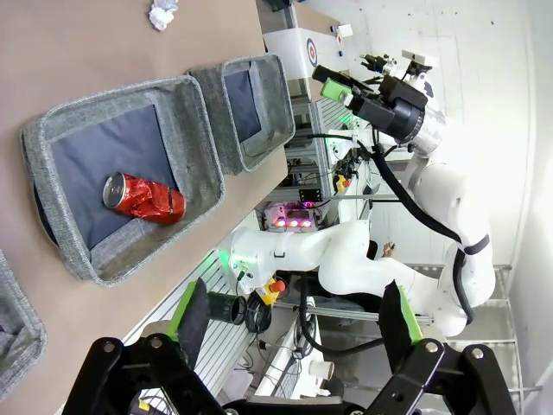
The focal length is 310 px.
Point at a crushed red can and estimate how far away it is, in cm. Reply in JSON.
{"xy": [144, 197], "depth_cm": 45.6}
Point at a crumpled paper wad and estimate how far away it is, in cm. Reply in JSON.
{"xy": [162, 13], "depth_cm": 50.5}
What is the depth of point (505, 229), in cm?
261.6
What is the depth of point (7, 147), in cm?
29.4
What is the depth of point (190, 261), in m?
0.667
